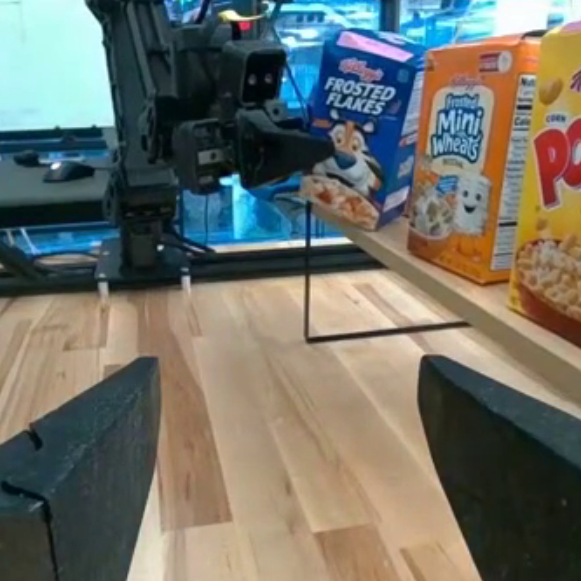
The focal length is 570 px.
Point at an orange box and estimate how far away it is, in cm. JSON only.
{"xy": [478, 89], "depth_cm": 28.6}
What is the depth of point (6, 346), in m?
0.59
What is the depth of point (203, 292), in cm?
73.6
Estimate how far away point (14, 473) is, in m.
0.06
